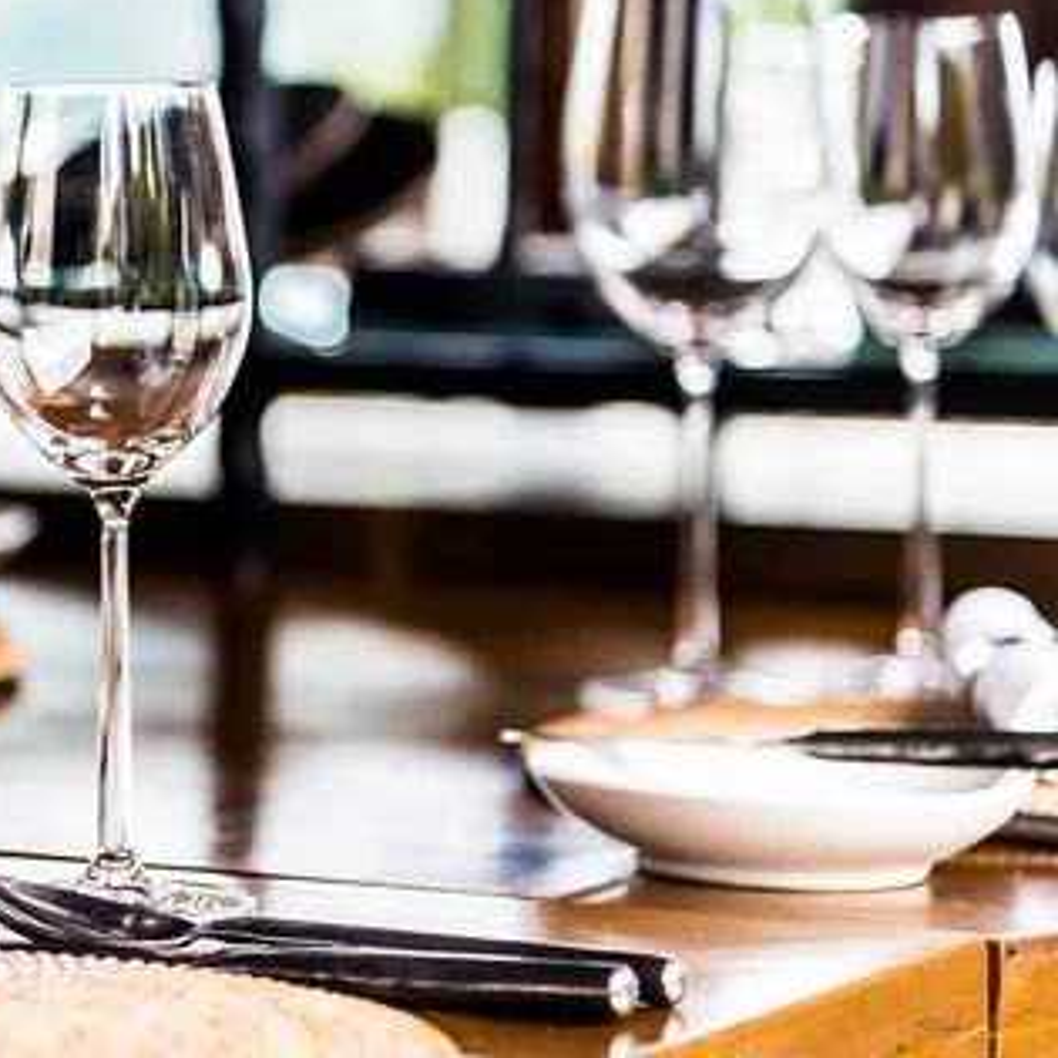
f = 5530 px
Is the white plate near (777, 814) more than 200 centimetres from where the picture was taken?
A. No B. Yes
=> A
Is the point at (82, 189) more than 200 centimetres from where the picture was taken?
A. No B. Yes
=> A
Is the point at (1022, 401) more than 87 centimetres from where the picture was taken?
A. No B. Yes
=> B
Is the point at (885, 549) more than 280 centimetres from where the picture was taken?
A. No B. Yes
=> A
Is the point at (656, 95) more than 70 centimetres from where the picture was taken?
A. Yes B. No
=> A
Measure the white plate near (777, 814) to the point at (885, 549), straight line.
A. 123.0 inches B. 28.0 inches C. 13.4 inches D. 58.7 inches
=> B
